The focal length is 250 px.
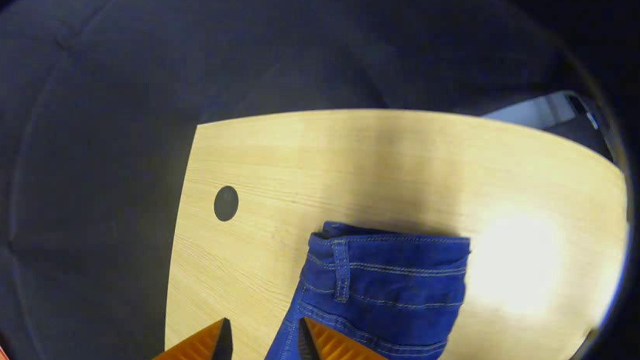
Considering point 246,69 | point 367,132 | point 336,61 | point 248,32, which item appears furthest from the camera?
point 336,61

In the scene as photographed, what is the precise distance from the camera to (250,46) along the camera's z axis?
1.340ft

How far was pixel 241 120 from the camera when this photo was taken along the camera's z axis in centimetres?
38.8

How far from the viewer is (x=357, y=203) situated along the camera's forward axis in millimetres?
256

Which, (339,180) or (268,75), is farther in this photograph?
(268,75)

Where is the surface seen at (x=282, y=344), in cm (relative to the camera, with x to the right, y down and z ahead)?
(-3.3, 22.3, 23.4)

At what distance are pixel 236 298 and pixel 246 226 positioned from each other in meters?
0.122

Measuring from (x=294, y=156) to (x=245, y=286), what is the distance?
0.683 ft

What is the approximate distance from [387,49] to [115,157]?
23.64 inches

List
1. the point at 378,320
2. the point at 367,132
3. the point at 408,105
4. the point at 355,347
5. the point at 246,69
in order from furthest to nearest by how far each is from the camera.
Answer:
the point at 408,105 > the point at 246,69 > the point at 367,132 > the point at 378,320 > the point at 355,347

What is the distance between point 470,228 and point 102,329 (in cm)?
56.5

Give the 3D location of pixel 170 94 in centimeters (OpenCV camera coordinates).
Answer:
(-24.9, -18.9, 36.2)

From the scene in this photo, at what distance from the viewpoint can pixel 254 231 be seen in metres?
0.313

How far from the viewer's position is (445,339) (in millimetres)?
158

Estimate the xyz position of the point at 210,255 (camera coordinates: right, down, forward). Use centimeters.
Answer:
(-17.2, 13.6, 34.6)

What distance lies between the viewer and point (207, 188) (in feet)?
1.267

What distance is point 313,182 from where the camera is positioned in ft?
0.947

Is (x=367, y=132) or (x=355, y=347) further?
(x=367, y=132)

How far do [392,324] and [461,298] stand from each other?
2.76 inches

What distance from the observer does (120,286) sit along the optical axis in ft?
0.921

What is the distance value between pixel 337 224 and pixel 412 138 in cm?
13.0

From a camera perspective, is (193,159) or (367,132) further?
(193,159)

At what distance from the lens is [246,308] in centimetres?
28.5
